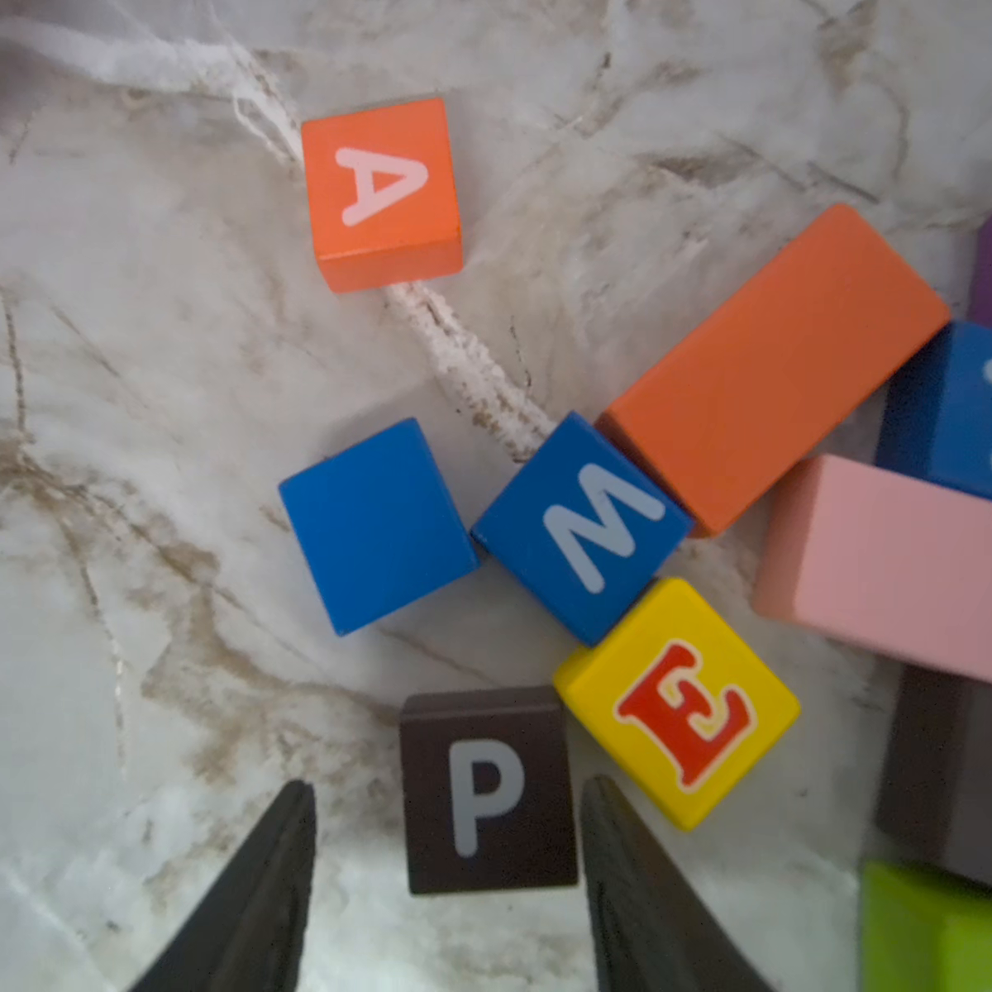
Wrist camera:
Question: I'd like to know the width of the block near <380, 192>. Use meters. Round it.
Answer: About 0.03 meters.

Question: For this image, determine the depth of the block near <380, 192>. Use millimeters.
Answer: About 111 millimeters.

